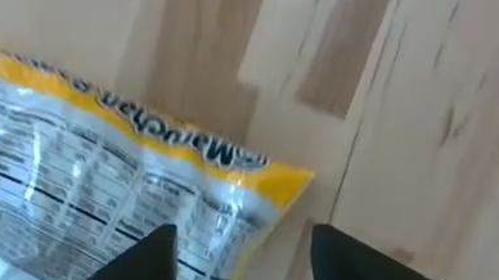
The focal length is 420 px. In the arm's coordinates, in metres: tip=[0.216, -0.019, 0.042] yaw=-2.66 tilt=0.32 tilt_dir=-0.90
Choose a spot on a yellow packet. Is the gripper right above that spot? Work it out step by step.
Yellow packet: pixel (75, 247)
Where the gripper would land: (248, 226)
Gap right in the picture: about -0.054 m
Gap up in the picture: about -0.004 m
Picture right, in the arm's axes = (cos(yaw), sin(yaw)) = (cos(-2.66), sin(-2.66)) = (-0.886, -0.463)
Picture up, in the arm's axes = (-sin(yaw), cos(yaw)) = (0.463, -0.886)
Move = gap right * picture right + gap up * picture up = -0.054 * (-0.886, -0.463) + (-0.004) * (0.463, -0.886) = (0.046, 0.029) m
New position = tip + move = (0.216, -0.019) + (0.046, 0.029) = (0.262, 0.010) m
Distance to move = sqrt(0.046^2 + 0.029^2) = 0.054 m
Lined up (within 0.02 m)? 0.054 >= 0.02, so no
